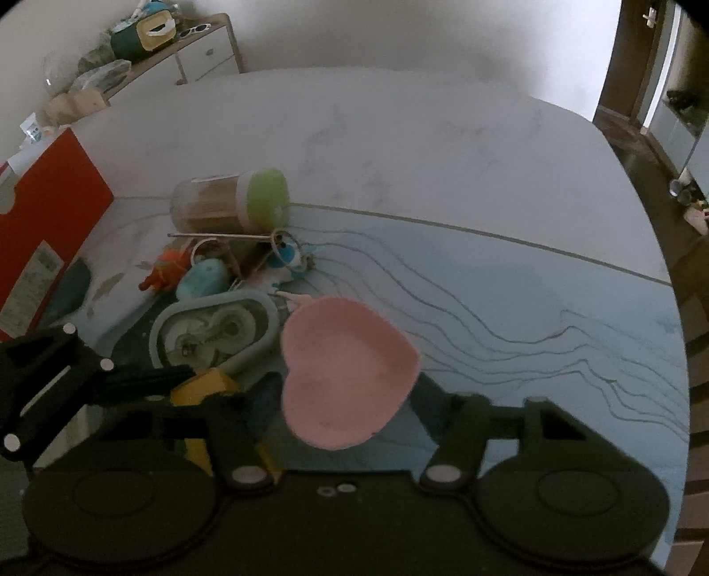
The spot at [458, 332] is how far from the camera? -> ~17.7 centimetres
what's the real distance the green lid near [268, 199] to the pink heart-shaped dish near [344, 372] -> ~12.0 centimetres
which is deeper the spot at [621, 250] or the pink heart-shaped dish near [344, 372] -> the spot at [621, 250]
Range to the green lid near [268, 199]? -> ~19.6 centimetres
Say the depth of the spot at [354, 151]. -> ~27.1 centimetres
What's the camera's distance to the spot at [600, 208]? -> ~21.5 centimetres
